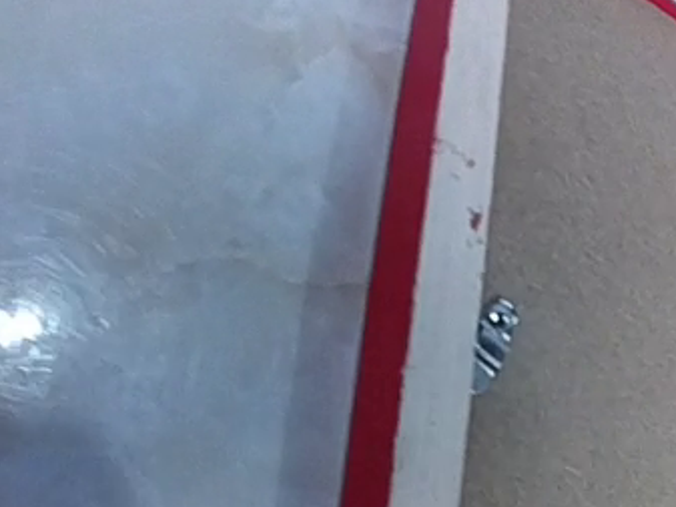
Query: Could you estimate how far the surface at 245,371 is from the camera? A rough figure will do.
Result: 135 mm
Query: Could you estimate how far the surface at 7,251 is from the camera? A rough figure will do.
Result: 120 mm
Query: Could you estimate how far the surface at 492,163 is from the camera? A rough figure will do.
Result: 147 mm
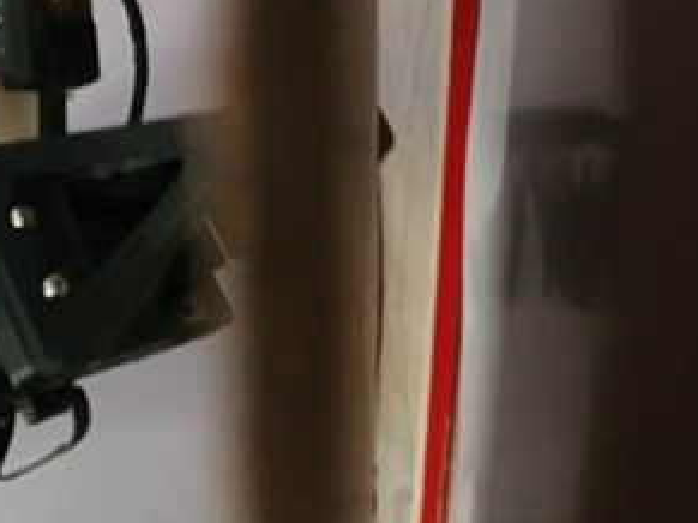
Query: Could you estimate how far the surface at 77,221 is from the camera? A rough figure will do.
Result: 353 mm
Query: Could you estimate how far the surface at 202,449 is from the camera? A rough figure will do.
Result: 908 mm
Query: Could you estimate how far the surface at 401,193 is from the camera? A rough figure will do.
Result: 602 mm
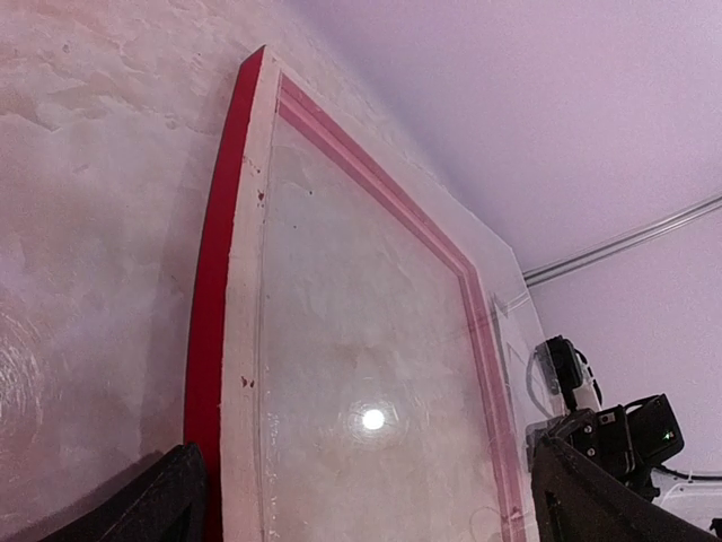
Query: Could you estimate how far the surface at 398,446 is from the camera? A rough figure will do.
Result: 212 mm
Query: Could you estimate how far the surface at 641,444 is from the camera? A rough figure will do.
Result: 271 mm
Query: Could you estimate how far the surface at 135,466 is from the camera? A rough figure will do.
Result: 91 mm
